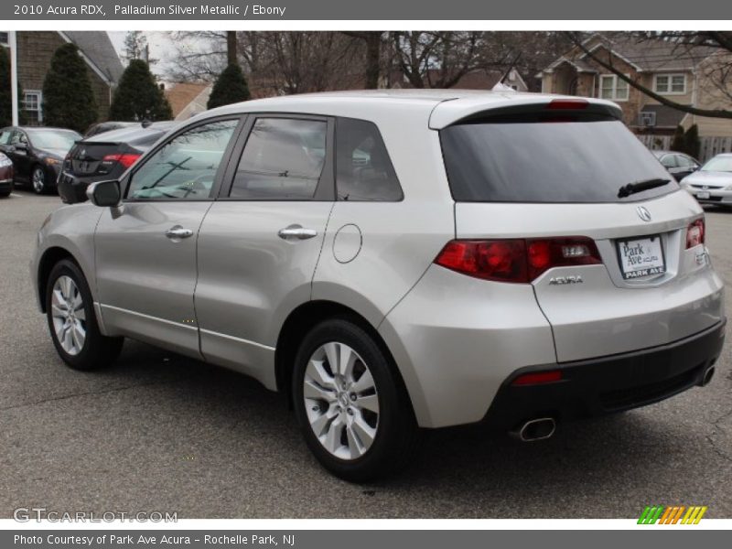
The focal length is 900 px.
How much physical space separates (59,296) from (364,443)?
296cm

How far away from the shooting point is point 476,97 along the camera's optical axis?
411 cm

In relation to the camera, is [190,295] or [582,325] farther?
[190,295]

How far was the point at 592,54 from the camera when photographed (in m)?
9.12

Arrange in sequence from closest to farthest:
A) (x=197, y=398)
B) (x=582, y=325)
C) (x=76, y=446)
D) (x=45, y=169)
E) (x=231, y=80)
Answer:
(x=582, y=325) < (x=76, y=446) < (x=197, y=398) < (x=45, y=169) < (x=231, y=80)

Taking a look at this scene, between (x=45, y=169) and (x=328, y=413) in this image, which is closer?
(x=328, y=413)

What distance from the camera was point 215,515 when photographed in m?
3.84

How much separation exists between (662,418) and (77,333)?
3.71 m

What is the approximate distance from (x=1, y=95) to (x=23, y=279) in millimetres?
25999

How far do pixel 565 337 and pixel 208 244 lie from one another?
2.05 meters

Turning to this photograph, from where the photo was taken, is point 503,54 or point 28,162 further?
point 503,54

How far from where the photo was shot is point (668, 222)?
160 inches

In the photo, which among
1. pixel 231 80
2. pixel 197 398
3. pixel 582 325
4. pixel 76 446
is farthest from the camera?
pixel 231 80

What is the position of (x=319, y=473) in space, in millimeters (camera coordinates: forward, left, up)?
(4305, 221, -954)

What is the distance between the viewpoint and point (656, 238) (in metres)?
4.02

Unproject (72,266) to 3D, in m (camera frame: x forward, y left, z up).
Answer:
(5.91, 1.93, 0.05)

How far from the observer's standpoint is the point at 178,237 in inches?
195

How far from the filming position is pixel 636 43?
10.4 meters

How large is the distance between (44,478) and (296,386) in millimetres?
1255

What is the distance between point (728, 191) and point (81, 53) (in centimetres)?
3414

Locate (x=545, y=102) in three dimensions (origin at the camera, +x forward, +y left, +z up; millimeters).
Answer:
(4086, -818, 784)

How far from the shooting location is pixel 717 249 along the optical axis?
13070 millimetres

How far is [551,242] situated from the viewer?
11.9 feet
